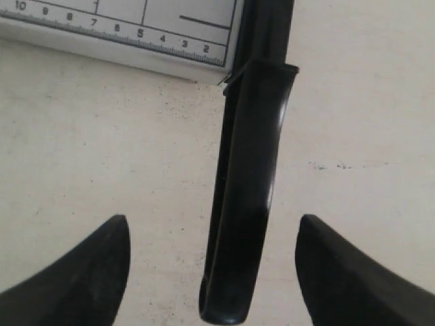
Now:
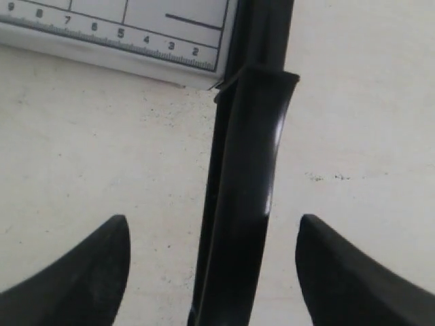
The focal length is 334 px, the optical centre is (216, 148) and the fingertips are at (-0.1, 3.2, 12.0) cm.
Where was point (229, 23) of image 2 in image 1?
[236, 22]
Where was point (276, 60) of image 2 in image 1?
[278, 54]
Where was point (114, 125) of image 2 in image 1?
[133, 118]
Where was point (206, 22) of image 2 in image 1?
[215, 22]
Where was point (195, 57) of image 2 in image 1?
[206, 53]
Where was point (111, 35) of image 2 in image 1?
[132, 35]
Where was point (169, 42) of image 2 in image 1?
[183, 40]
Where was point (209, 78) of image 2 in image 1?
[219, 73]
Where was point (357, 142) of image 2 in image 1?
[358, 134]
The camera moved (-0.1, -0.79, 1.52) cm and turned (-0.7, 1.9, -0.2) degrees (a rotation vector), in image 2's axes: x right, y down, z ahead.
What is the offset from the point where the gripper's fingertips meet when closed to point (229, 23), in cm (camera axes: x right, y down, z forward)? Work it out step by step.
Match in image 1: (236, 22)
Lens distortion: small
With the camera's turn undone = (236, 22) rotated by (0.7, -1.9, 0.2) degrees = (225, 18)
Disparity in y = 18 - 23 = -5 px, too small to triangulate
Depth ≈ 14.4 cm
Right of the camera = (x - centre x) * depth / focal length = (229 - 216) * 14.4 / 334 = 0.6 cm
Down from the camera = (y - centre y) * depth / focal length = (23 - 148) * 14.4 / 334 = -5.4 cm
Offset = (right, down, depth) - fingertips = (0.6, -5.4, 14.4) - (-0.1, 3.2, 12.0) = (0.7, -8.6, 2.4) cm
If I closed now, would that point be between the fingertips? no
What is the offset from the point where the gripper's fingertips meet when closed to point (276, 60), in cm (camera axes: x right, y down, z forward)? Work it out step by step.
Match in image 1: (278, 54)
Lens distortion: small
With the camera's turn undone = (278, 54) rotated by (0.7, -1.9, 0.2) degrees = (267, 50)
Disparity in y = 50 - 60 = -10 px
Pixels from centre = 50 - 148 = -98 px
Depth = (focal length * move down - pixels from centre * move ahead) / disparity = (334 * (-0.79) - (-98) * 1.52) / (-10) = (-263.86 - (-148.96)) / (-10) = -114.9 / (-10) = 11.5 cm
Right of the camera = (x - centre x) * depth / focal length = (276 - 216) * 11.5 / 334 = 2.1 cm
Down from the camera = (y - centre y) * depth / focal length = (60 - 148) * 11.5 / 334 = -3.0 cm
Offset = (right, down, depth) - fingertips = (2.1, -3.0, 11.5) - (-0.1, 3.2, 12.0) = (2.2, -6.2, -0.5) cm
If I closed now, would that point be between the fingertips? no
